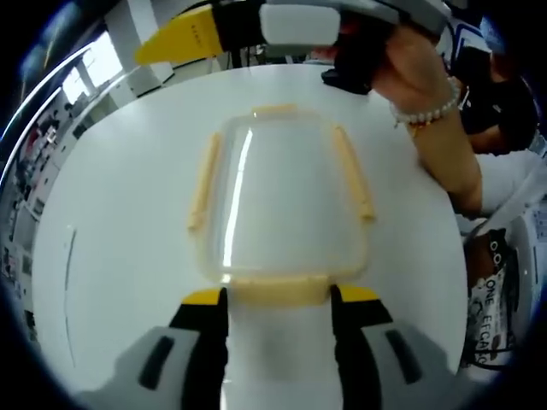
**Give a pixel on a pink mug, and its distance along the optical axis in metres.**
I don't see any pink mug in this image.

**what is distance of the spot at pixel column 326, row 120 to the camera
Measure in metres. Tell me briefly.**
0.210 m from the camera.

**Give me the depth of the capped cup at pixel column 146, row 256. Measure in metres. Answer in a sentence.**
This image doesn't seem to have a capped cup in it.

